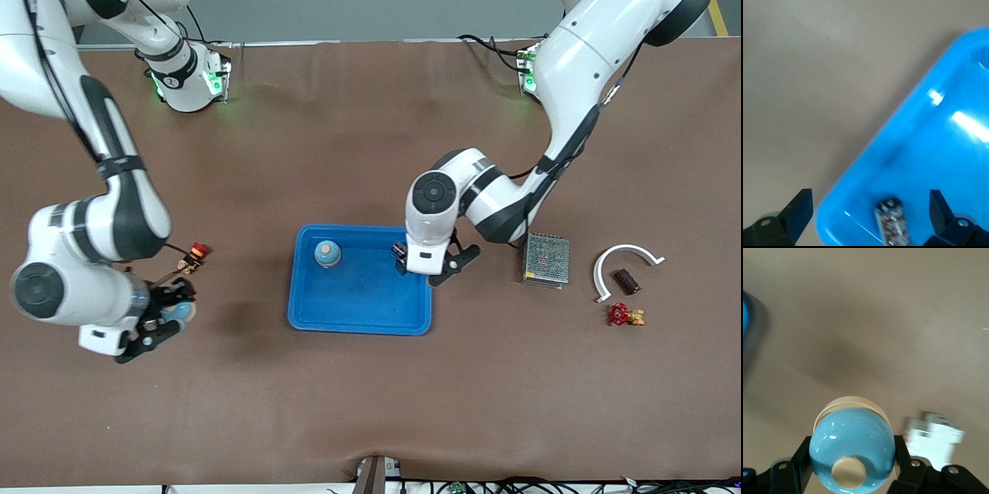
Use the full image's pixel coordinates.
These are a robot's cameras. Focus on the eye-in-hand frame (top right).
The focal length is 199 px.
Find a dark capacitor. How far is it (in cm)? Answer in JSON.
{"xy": [892, 221], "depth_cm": 19.7}
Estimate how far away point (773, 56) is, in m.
0.21
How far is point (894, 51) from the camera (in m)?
0.20
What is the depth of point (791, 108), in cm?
21.4
